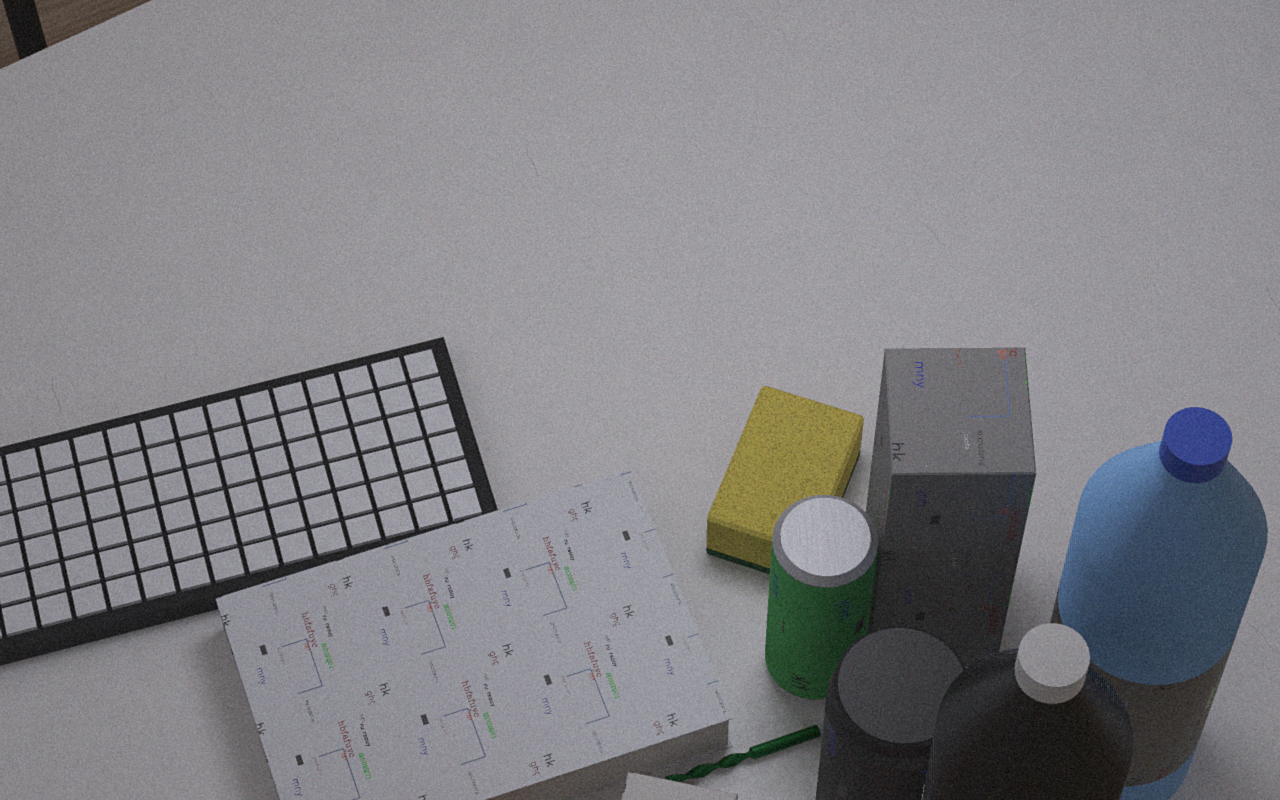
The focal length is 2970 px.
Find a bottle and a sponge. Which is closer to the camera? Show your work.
Bottle: at (1164, 585), depth ≈ 134.6 cm
Sponge: at (779, 471), depth ≈ 161.5 cm
Comparison: 134.6 < 161.5
Closer: bottle
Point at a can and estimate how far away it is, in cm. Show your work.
Position in the image: (817, 591)
Edges: (769, 593), (870, 601)
Apparent size = √((870 − 769)² + (601 − 593)²) = 101 px
True size ≈ 5.2 cm
Depth = focal length × true size / apparent size = 2970 × 5.2 / 101 = 152.9 cm
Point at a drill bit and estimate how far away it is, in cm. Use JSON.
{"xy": [751, 753], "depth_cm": 156.3}
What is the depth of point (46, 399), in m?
1.689
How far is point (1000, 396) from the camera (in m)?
1.446
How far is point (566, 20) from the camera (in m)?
1.834
